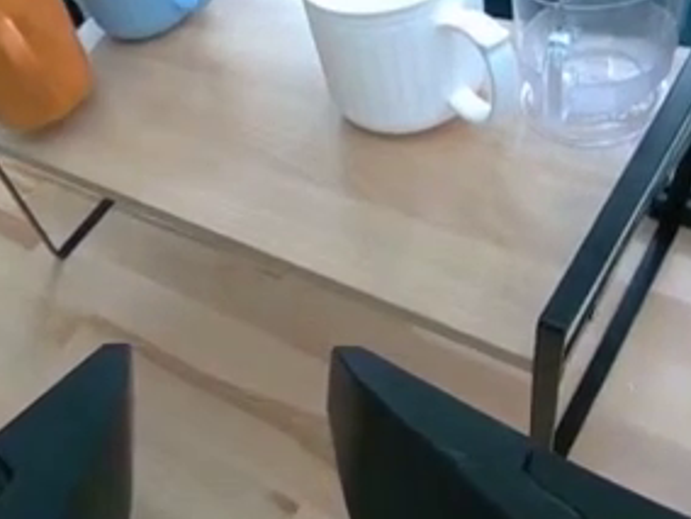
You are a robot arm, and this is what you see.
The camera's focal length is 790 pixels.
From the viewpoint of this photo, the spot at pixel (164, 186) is 17.7 in away.
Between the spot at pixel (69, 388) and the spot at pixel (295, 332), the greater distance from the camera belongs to the spot at pixel (295, 332).
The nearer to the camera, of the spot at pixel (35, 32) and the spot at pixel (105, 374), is the spot at pixel (105, 374).
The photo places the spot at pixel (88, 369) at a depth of 3.6 in.
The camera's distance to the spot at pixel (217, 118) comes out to 18.7 in.
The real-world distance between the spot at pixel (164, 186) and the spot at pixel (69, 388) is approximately 14.8 in.
